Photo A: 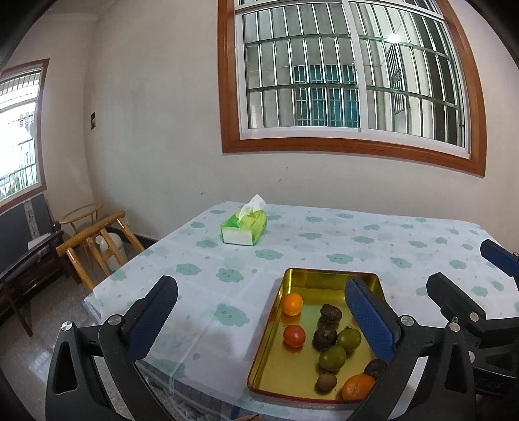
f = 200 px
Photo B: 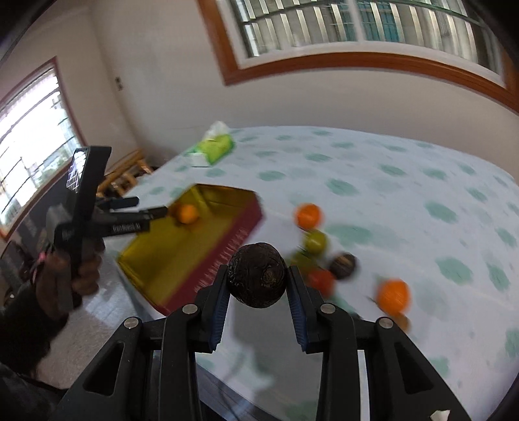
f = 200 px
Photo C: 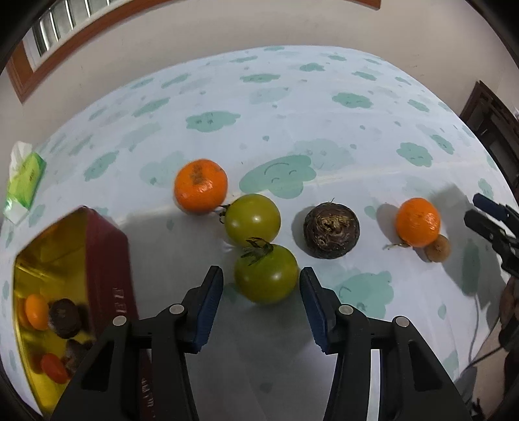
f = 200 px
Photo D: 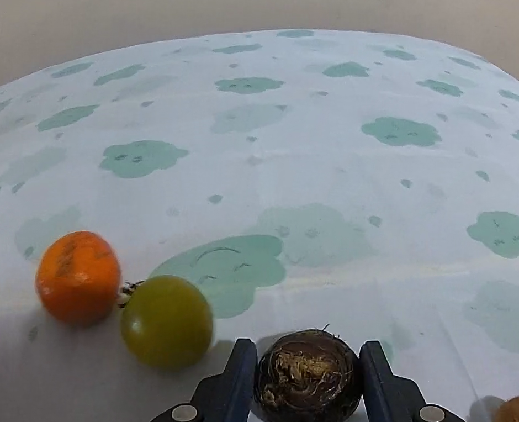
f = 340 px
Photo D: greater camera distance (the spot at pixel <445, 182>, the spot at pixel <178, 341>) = spot at pixel <445, 182>
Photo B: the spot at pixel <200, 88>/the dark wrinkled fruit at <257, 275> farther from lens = spot at pixel <200, 88>
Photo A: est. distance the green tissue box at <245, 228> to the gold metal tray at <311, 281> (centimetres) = 23.5
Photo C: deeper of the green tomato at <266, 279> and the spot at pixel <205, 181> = spot at pixel <205, 181>
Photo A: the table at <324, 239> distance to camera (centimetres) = 53.6
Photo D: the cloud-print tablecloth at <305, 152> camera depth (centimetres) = 23.0
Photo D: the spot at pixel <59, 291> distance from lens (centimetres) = 11.9
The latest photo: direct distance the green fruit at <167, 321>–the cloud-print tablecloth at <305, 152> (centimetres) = 15.7
